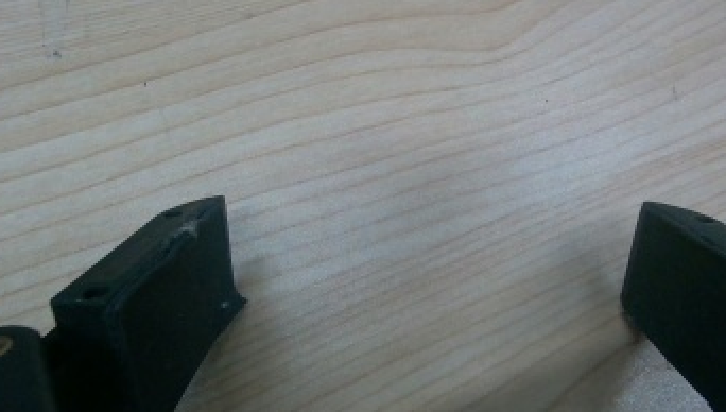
Q: The spot at pixel (688, 96) is how far from the spot at pixel (285, 88) in centimeters? Round it. Use a full sentence.
A: distance from the spot at pixel (285, 88) to the spot at pixel (688, 96) is roughly 11 centimeters
Q: distance from the spot at pixel (606, 251) to the spot at pixel (487, 160) in centimeters? Round it. Use a full sentence.
A: Measured point to point, the spot at pixel (606, 251) and the spot at pixel (487, 160) are 3 centimeters apart.
Q: Between the spot at pixel (487, 160) and the spot at pixel (468, 389), what's closest to the camera? Use a full sentence.
A: In the depth comparison of the spot at pixel (487, 160) and the spot at pixel (468, 389), the closer one is the spot at pixel (468, 389).
Q: Pick the farther one: the spot at pixel (285, 88) or the spot at pixel (419, 238). Use a full sentence.
A: Of the spot at pixel (285, 88) and the spot at pixel (419, 238), the more distant from the viewpoint is the spot at pixel (285, 88).
Q: depth from camera for the spot at pixel (688, 96)
[centimeters] Round it. Use a full sentence.
A: In this image, the depth of the spot at pixel (688, 96) is roughly 12 centimeters.
Q: How far does the camera sit from the spot at pixel (606, 251) in centimeters? Round it. Use a full sentence.
A: The range from the camera to the spot at pixel (606, 251) is 10 centimeters.
